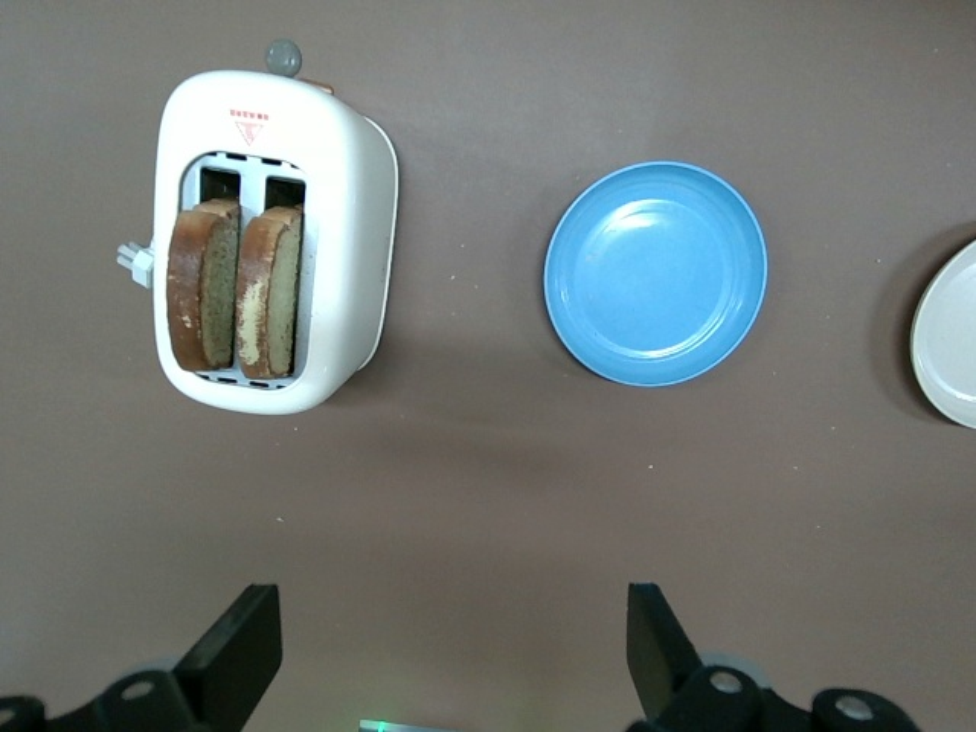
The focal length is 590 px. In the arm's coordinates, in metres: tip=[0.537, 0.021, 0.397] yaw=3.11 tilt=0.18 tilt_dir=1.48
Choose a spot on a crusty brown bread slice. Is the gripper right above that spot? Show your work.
Crusty brown bread slice: at (202, 270)
Spot straight below the gripper: (485, 322)
Offset right in the picture ≈ -0.155 m
Offset up in the picture ≈ 0.073 m
Picture right, in the arm's axes = (cos(yaw), sin(yaw)) = (cos(3.11), sin(3.11)) = (-1.000, 0.032)
Picture up, in the arm's axes = (-sin(yaw), cos(yaw)) = (-0.032, -1.000)
Move = offset right × picture right + offset up × picture up = -0.155 × (-1.000, 0.032) + 0.073 × (-0.032, -1.000) = (0.153, -0.078) m
Goal = tip + move = (0.537, 0.021) + (0.153, -0.078) = (0.690, -0.057) m
Distance to move = √(0.153² + (-0.078)²) = 0.172 m
Lined up (within 0.02 m)? 0.172 ≥ 0.02, so no
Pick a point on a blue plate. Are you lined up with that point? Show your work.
Blue plate: at (656, 260)
Spot straight below the gripper: (485, 322)
Offset right in the picture ≈ 0.156 m
Offset up in the picture ≈ 0.055 m
Picture right, in the arm's axes = (cos(yaw), sin(yaw)) = (cos(3.11), sin(3.11)) = (-1.000, 0.032)
Picture up, in the arm's axes = (-sin(yaw), cos(yaw)) = (-0.032, -1.000)
Move = offset right × picture right + offset up × picture up = 0.156 × (-1.000, 0.032) + 0.055 × (-0.032, -1.000) = (-0.158, -0.050) m
Goal = tip + move = (0.537, 0.021) + (-0.158, -0.050) = (0.379, -0.029) m
Distance to move = √((-0.158)² + (-0.050)²) = 0.166 m
Lined up (within 0.02 m)? 0.166 ≥ 0.02, so no
